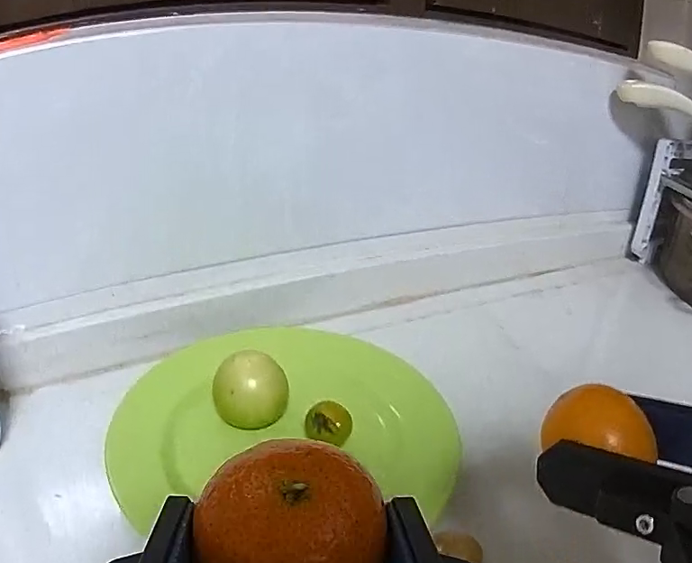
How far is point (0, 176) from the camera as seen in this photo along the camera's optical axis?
316 millimetres

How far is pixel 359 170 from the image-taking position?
17.90 inches

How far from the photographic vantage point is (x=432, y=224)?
0.519 metres

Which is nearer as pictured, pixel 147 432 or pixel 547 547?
pixel 547 547

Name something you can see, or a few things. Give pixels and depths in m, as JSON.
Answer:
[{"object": "table", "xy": [566, 318], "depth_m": 0.526}]

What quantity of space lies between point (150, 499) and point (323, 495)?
0.226m

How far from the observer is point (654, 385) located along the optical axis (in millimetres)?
439

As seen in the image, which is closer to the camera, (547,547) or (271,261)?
(547,547)

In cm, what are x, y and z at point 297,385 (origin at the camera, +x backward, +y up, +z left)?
(-39.2, -7.5, 3.4)

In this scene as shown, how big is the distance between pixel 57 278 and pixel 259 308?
0.165 meters

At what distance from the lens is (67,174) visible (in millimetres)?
341

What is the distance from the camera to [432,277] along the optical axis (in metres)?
0.527

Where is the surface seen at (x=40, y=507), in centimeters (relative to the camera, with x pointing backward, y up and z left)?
(-28.0, -13.4, 18.7)

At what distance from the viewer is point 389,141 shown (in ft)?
1.496

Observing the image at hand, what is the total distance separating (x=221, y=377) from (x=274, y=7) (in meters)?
0.297

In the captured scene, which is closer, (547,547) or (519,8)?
(547,547)

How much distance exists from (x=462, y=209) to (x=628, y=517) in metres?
0.438

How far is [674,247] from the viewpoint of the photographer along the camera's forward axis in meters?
0.595
